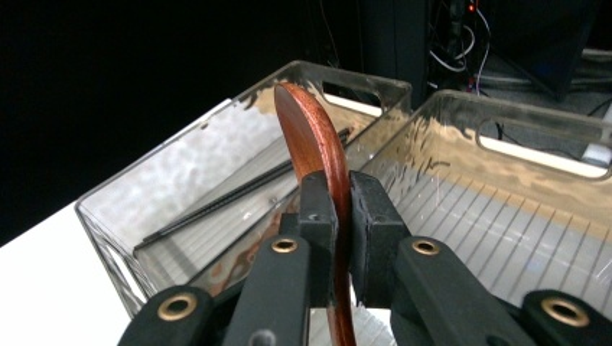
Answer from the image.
Say how far the spot at (x=374, y=170) is from the spot at (x=459, y=186). Give it in millimetres. Use a full sentence.
The spot at (x=374, y=170) and the spot at (x=459, y=186) are 99 mm apart.
Tell me the distance from the viewpoint to the spot at (x=82, y=260). Give it in millimetres. Use a full sentence.
The picture puts the spot at (x=82, y=260) at a depth of 316 mm.
Tell me whether the spot at (x=497, y=39) is closer to the camera than the bins located at (x=217, y=173). Reply YES or NO.
NO
